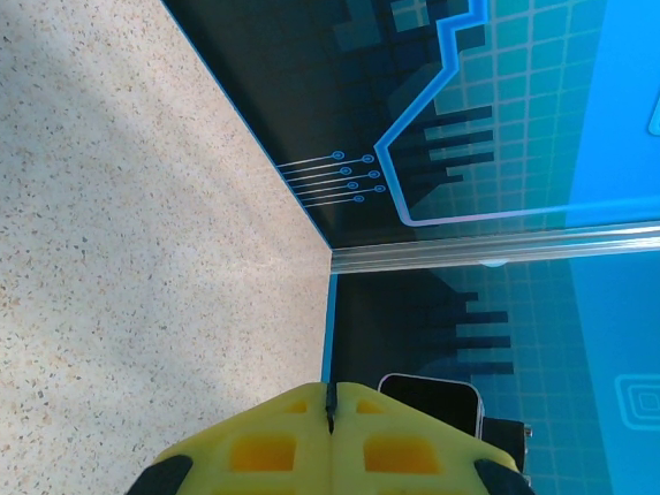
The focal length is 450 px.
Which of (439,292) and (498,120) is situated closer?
(498,120)

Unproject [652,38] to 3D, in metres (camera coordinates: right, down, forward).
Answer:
(0.334, -0.216, 0.461)

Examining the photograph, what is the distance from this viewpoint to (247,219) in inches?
21.61

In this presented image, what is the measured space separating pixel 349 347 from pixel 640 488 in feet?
1.513

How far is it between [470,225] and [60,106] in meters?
0.649

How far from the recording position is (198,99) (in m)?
0.473

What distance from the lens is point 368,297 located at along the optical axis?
0.860 m

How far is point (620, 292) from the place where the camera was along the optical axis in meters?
0.715

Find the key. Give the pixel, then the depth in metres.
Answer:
[330,409], 0.078 metres

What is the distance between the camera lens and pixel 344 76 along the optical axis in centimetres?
52.7

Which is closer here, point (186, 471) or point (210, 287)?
point (186, 471)

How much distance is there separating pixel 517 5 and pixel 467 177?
10.75 inches

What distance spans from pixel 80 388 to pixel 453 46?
0.473 meters

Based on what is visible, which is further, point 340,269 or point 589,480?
point 340,269

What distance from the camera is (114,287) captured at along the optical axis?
341 millimetres

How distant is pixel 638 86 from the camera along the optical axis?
51.4cm

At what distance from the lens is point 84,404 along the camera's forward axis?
1.003ft

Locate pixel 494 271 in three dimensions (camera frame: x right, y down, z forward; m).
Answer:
(0.294, 0.042, 0.801)
